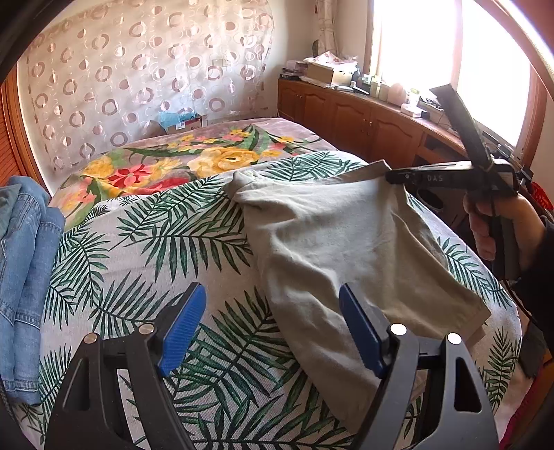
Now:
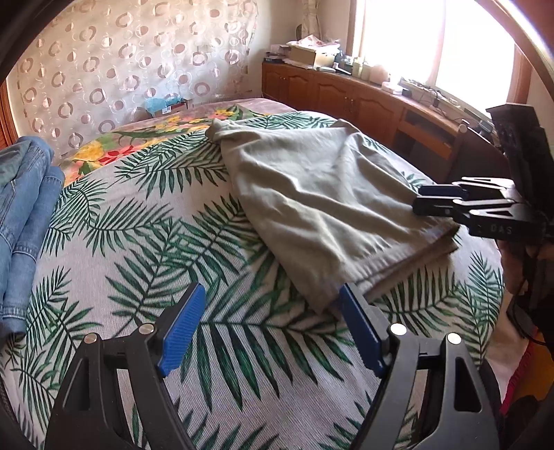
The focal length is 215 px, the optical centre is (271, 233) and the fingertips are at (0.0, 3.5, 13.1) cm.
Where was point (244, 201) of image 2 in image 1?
[276, 310]
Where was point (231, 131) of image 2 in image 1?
[256, 193]
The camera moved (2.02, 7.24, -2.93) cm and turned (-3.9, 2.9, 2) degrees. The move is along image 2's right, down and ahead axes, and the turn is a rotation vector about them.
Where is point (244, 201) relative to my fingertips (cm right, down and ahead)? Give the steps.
Same point in image 1: (276, 310)
Lens distortion: small
With the camera's turn undone = (276, 310) rotated by (3.9, -2.9, -2) degrees = (267, 294)
Disparity in y = 294 − 201 = 93 px
Pixels from centre = 294 − 233 = 61 px
Depth = (focal length × move down − pixels from centre × move ahead) / disparity = (215 × 7.24 − 61 × (-2.93)) / 93 = (1556.6 − (-178.73)) / 93 = 1735.33 / 93 = 18.7 cm
Right of the camera = (x − centre x) × depth / focal length = (244 − 271) × 18.7 / 215 = -2.3 cm
Down from the camera = (y − centre y) × depth / focal length = (201 − 233) × 18.7 / 215 = -2.8 cm
Offset = (right, down, depth) − fingertips = (-2.3, -2.8, 18.7) − (0.0, 3.5, 13.1) = (-2.3, -6.3, 5.6) cm
Between the fingers? no
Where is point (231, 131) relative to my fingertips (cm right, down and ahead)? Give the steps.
Same point in image 1: (256, 193)
Lens distortion: too large to triangulate
Depth by eye ≈ 24.2 cm
Right of the camera ≈ -5.0 cm
Down from the camera ≈ -12.7 cm
Offset = (right, down, depth) − fingertips = (-5.0, -12.7, 24.2) − (0.0, 3.5, 13.1) = (-5.0, -16.2, 11.1) cm
Between the fingers? no
